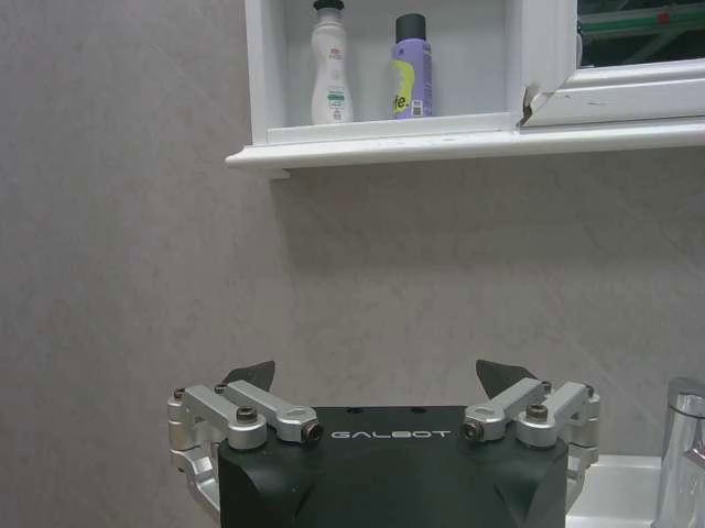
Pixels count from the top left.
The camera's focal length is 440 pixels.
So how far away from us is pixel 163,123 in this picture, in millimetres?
It's 576 millimetres away.

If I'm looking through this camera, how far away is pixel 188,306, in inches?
Its depth is about 23.5 inches.

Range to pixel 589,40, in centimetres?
About 47.3 centimetres from the camera.

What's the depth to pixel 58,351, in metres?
It's roughly 0.640 metres from the lens.

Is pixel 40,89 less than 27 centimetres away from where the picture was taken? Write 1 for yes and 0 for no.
0

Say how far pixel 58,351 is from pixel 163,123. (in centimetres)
37.6 centimetres

